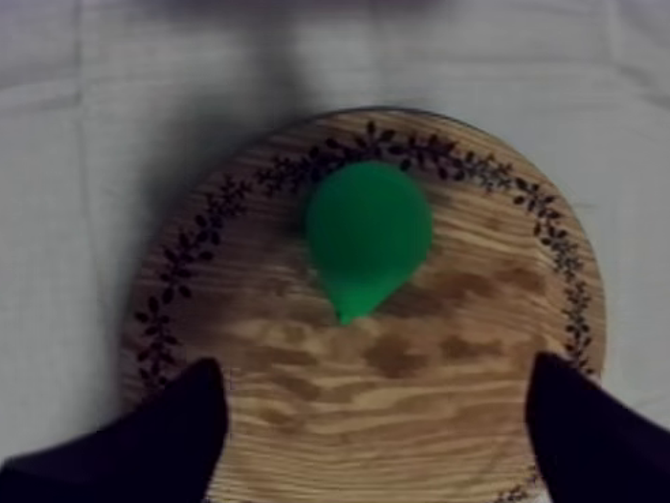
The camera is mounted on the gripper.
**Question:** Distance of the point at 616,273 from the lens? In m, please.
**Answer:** 0.325 meters

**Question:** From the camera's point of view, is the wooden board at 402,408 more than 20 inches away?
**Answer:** No

